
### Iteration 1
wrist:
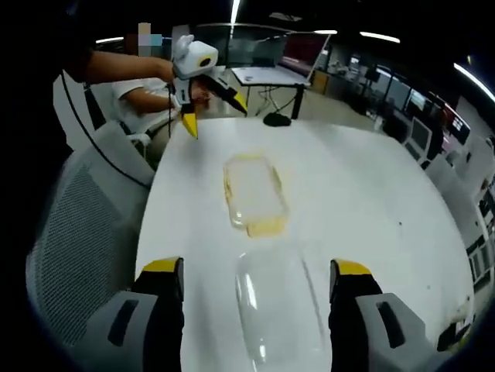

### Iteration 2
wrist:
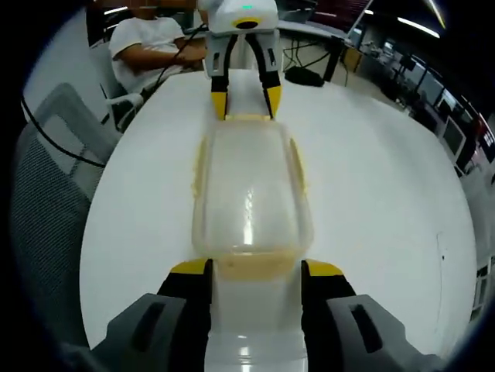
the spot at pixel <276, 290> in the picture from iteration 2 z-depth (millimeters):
120
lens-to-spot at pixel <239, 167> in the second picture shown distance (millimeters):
179
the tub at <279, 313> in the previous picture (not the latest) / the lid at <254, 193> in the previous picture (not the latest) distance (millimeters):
219
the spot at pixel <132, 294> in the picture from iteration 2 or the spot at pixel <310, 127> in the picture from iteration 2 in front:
spot at pixel <132, 294> in the picture from iteration 2
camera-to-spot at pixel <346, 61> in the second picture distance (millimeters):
2796
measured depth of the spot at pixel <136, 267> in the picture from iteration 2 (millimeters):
116
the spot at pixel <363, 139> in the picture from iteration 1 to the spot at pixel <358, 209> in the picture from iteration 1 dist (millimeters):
440
